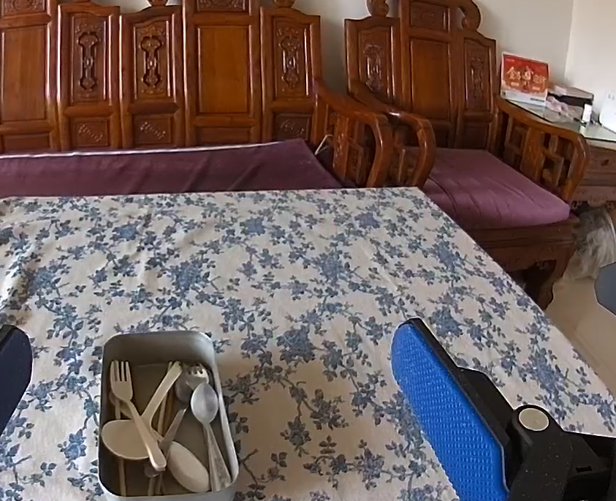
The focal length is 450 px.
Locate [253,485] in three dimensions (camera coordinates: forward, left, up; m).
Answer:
(0.398, 0.042, -0.231)

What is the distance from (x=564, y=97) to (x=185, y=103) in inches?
65.58

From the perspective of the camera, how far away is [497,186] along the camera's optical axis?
4.542 ft

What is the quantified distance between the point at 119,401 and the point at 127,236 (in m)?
0.375

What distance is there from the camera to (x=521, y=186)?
4.650 feet

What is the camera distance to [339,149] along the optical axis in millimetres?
1342

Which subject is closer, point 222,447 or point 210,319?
point 222,447

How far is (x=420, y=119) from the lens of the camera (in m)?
1.136

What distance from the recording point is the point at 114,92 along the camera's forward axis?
1.339 metres

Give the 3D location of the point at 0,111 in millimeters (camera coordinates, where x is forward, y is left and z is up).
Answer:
(1237, 1054, 471)

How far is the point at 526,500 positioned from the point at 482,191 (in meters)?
1.377

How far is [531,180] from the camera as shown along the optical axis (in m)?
1.553

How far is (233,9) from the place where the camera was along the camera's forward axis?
1366 millimetres

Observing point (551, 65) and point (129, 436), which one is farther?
point (551, 65)

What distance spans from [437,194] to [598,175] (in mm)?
843

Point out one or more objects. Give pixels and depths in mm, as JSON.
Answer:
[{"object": "blue-flowered tablecloth", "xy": [286, 273], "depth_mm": 709}, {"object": "metal spoon", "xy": [205, 402], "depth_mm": 448}]

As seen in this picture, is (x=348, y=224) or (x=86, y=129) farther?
(x=86, y=129)

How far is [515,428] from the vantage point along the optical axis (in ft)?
0.259
